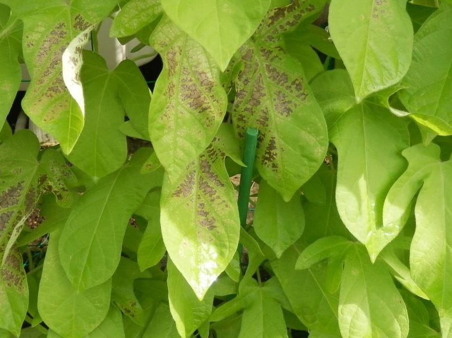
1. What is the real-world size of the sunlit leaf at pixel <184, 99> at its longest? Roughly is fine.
~0.10 m.
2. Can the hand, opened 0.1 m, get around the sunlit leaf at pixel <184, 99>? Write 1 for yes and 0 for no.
1
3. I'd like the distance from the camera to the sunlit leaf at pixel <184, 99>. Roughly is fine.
~0.52 m.
